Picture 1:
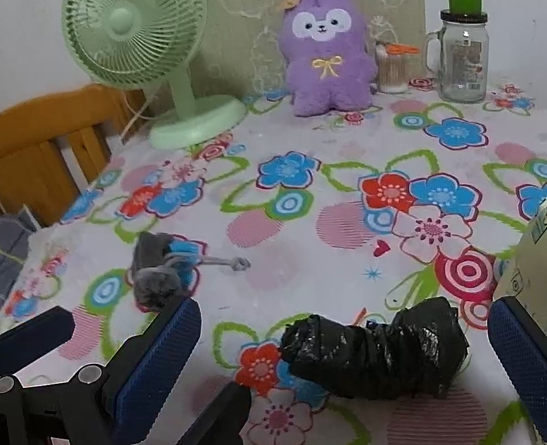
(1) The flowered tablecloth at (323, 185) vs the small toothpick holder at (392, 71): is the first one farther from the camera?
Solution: No.
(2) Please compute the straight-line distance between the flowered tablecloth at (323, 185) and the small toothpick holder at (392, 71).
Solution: 27.9 cm.
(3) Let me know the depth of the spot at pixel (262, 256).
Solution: 30.1 cm.
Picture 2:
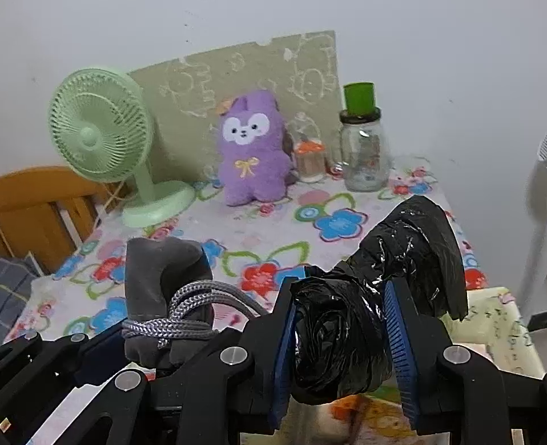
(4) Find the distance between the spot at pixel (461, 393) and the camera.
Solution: 6.3 cm.
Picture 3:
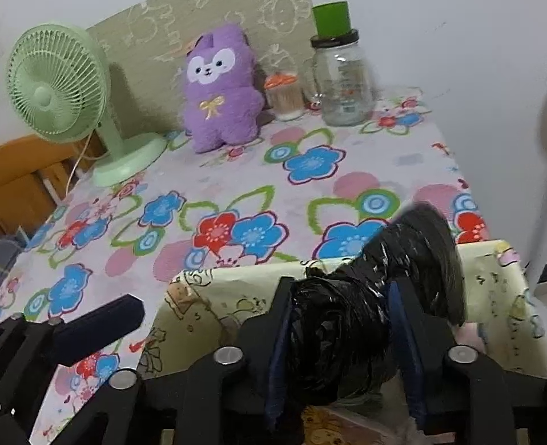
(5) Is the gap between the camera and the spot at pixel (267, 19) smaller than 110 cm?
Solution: Yes.
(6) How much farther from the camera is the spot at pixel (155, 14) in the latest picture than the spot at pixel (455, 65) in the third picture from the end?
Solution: 15.3 cm.
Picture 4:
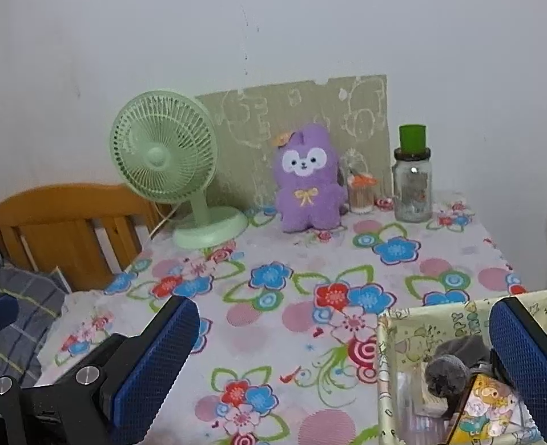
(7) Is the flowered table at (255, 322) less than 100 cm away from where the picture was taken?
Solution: Yes.
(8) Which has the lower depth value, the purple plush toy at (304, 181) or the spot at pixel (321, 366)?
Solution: The spot at pixel (321, 366).
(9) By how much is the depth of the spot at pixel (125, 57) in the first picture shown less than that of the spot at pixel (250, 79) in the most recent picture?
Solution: 33.7 cm.
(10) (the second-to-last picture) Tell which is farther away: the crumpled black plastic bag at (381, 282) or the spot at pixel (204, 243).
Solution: The spot at pixel (204, 243).
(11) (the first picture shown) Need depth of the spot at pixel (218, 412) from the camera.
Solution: 9.8 cm.
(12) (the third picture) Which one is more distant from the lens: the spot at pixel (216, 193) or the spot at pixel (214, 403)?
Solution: The spot at pixel (216, 193).
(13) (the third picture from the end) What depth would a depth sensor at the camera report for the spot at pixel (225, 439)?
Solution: 5.9 cm.
